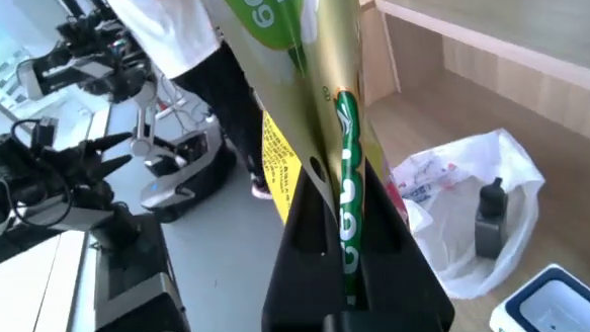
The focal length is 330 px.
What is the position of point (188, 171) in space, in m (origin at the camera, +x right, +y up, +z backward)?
(-0.549, -0.029, -1.726)

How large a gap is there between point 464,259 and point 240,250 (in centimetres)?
127.9

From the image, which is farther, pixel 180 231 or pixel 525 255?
pixel 180 231

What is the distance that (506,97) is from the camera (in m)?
0.698

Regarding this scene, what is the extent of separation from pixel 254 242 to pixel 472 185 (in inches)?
48.00

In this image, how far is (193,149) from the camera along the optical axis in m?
1.780

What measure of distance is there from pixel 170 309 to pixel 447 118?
28.04 inches

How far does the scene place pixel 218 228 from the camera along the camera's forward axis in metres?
1.833

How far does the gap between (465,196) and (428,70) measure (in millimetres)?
403

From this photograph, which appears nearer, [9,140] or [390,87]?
[9,140]

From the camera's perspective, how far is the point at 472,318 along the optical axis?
1.518 ft

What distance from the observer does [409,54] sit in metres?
0.824

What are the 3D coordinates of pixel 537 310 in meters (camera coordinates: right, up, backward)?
(0.297, -0.176, -0.391)

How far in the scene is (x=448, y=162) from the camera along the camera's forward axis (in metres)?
0.605

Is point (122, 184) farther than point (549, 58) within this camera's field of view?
Yes

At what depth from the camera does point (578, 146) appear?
571mm

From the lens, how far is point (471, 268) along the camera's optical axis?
514 mm
